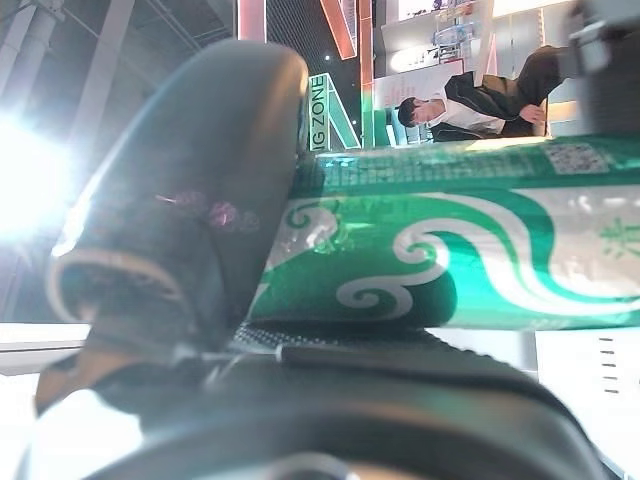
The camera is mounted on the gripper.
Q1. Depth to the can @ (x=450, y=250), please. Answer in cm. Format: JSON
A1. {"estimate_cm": 6.5}

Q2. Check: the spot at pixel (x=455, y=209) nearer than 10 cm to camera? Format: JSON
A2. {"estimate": true}

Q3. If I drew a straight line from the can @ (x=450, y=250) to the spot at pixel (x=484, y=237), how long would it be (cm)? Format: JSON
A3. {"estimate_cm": 0.8}

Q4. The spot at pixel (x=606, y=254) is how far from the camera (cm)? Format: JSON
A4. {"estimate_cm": 6.3}

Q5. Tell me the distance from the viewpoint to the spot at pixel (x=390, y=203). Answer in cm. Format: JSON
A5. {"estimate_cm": 6.6}

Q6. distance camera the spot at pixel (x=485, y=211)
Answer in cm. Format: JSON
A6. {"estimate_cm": 6.5}

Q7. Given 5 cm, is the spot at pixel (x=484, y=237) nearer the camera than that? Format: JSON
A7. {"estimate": false}

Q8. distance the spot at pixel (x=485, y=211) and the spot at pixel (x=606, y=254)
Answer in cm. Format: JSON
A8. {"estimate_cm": 2.6}

